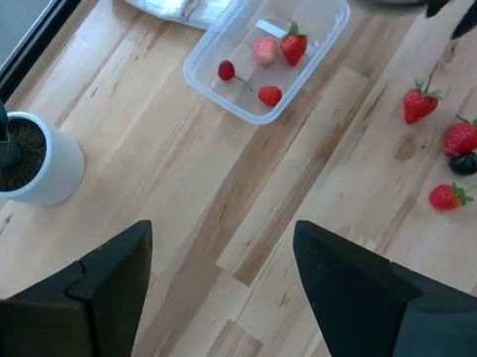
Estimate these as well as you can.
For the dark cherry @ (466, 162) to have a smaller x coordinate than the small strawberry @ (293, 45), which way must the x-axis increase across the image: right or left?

Left

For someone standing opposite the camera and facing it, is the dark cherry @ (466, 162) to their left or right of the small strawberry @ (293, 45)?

Left

